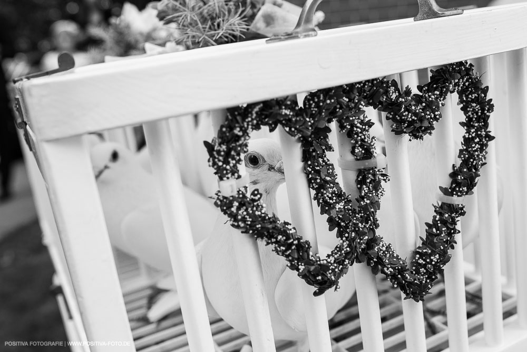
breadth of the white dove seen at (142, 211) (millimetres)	91
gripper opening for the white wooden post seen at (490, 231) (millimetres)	14
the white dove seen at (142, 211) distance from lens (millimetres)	694
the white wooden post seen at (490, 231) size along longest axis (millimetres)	205
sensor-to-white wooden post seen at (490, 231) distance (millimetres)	494
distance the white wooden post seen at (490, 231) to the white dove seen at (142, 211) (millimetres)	344
